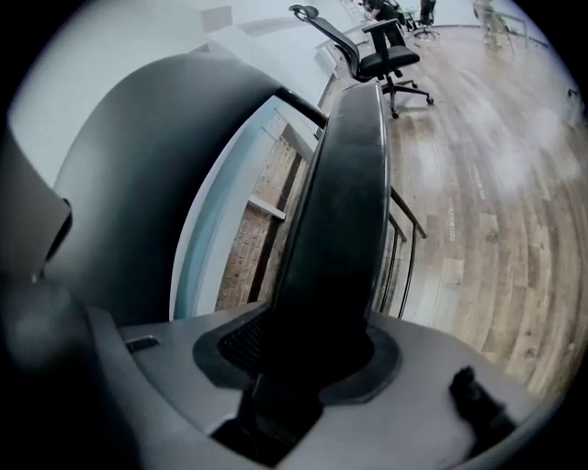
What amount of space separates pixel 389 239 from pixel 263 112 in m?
0.773

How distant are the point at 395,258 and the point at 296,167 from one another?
1.324 m

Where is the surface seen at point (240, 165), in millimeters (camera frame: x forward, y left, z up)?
(232, 103, 128)

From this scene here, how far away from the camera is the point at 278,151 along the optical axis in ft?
4.251

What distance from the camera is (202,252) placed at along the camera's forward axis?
0.205 metres

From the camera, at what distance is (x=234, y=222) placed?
0.240 metres

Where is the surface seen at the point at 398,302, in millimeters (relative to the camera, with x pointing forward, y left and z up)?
(540, -490, -326)

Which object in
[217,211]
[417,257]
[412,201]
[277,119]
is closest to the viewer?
[217,211]

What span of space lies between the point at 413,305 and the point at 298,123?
33.25 inches

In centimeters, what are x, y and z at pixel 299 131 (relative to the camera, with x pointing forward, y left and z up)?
(32.6, -1.1, 27.8)

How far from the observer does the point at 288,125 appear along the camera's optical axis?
30.4 centimetres

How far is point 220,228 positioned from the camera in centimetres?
22.3

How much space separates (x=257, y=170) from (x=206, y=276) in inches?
8.72

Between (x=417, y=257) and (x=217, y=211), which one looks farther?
(x=417, y=257)

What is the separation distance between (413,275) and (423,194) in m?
0.452

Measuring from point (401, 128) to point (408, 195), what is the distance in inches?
25.54

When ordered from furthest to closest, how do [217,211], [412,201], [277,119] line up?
[412,201], [277,119], [217,211]

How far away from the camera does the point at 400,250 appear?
0.616 meters

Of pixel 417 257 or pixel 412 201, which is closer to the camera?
pixel 417 257

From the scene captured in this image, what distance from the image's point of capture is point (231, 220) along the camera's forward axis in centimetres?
23.6

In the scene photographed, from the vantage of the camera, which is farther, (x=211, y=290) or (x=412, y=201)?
(x=412, y=201)

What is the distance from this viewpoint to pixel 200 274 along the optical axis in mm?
203

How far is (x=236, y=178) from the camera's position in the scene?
23.2cm
